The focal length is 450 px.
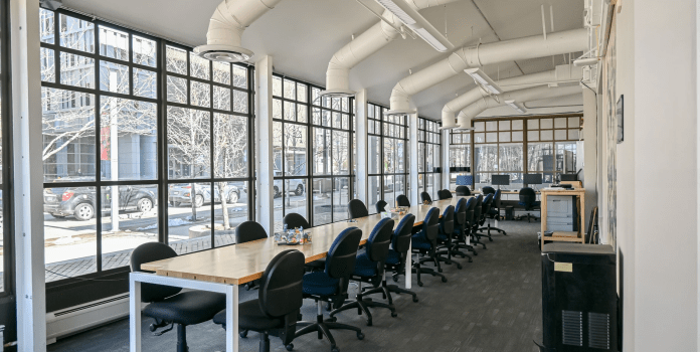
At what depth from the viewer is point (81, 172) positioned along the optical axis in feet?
14.1

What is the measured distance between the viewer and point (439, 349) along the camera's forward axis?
3.68 m

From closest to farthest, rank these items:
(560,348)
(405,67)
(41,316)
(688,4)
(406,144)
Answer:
(688,4) → (560,348) → (41,316) → (405,67) → (406,144)

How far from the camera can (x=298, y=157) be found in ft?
24.0

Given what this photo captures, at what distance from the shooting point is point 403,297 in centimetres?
523

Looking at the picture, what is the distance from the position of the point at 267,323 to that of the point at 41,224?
218 cm

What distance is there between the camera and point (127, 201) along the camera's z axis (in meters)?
4.71

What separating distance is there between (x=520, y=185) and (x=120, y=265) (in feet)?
38.1

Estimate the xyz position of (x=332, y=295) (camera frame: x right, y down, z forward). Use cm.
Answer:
(-14, 97, 367)

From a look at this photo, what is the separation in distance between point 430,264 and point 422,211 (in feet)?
2.73

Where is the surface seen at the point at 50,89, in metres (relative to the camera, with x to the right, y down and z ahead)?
(-2.65, -0.77, 4.01)

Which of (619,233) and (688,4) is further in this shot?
(619,233)

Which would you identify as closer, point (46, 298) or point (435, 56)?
point (46, 298)

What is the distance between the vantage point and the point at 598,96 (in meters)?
6.77

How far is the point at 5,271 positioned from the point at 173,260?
143 cm

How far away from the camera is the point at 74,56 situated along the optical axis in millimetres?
4199

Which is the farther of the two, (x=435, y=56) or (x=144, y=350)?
(x=435, y=56)

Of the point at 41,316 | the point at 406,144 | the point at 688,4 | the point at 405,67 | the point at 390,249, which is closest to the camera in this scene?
the point at 688,4

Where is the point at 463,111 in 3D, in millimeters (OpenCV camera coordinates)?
(2889, -1656, 11578)

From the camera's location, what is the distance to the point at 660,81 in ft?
6.75

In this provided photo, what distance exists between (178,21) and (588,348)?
471 cm

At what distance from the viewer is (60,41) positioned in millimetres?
4086

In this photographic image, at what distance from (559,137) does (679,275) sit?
39.6ft
